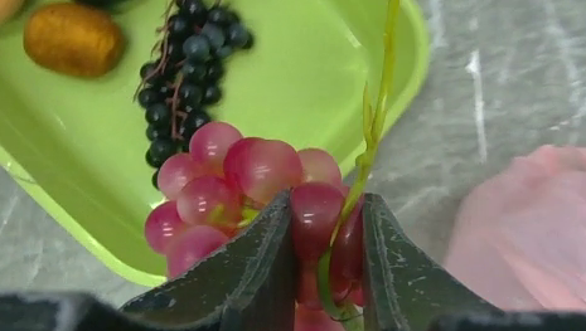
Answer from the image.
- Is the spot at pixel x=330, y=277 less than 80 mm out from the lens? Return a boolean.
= false
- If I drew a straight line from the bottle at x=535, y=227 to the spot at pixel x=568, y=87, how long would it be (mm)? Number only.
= not in view
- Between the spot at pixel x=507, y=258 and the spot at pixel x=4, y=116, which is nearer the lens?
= spot at pixel x=507, y=258
